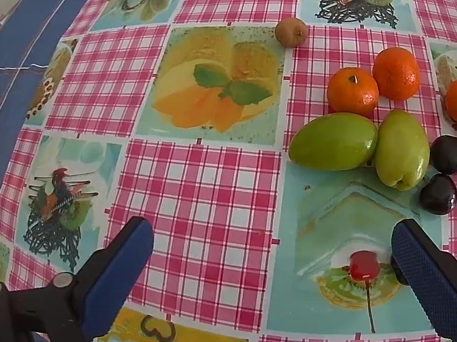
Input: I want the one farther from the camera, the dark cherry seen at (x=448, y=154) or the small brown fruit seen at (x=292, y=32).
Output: the small brown fruit
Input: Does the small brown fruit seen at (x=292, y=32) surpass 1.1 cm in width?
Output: yep
